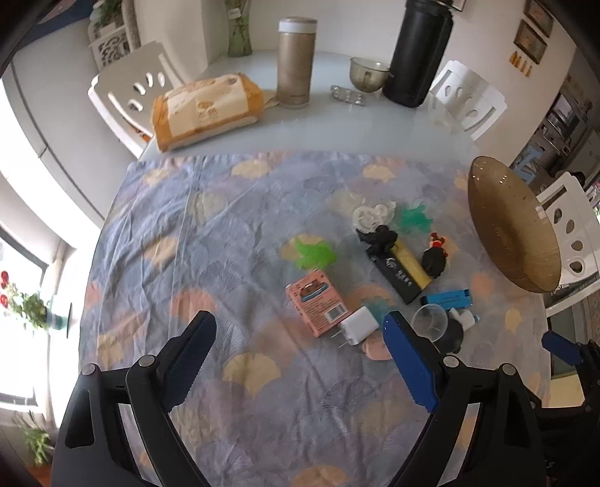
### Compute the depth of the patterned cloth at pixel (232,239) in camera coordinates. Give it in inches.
About 10.2 inches.

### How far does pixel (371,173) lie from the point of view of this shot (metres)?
Depth: 0.325 metres.

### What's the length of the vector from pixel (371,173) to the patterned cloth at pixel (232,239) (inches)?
Looks like 8.8 inches.

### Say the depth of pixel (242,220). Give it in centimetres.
It's roughly 27.2 centimetres from the lens.

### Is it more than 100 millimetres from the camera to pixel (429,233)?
yes

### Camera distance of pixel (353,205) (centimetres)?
About 29.3 centimetres.

